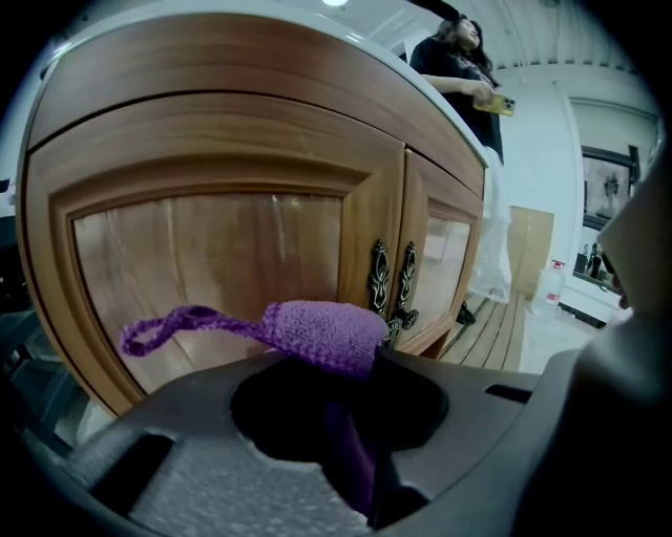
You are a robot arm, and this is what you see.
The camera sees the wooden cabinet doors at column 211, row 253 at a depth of 7.1 cm.
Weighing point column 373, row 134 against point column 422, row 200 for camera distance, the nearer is point column 373, row 134.
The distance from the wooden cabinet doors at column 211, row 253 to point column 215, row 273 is 1.1 cm.
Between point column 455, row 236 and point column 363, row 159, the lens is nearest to point column 363, row 159.
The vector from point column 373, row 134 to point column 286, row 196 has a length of 7.3 cm.
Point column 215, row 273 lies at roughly 7.4 cm from the camera.
